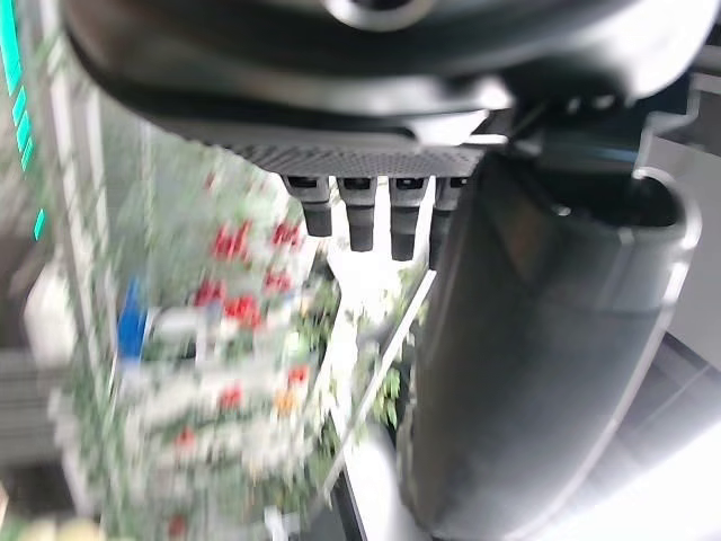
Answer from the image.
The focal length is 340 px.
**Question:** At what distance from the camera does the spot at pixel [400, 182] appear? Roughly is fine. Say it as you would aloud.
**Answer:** Five inches.

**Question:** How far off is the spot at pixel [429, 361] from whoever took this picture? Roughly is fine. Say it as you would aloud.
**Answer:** Three inches.

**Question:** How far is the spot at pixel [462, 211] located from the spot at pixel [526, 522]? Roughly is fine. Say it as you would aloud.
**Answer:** Three inches.

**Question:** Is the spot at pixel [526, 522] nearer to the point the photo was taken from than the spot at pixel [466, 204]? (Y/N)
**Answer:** N.

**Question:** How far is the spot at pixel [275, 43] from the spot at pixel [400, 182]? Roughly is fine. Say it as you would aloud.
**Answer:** Three inches.

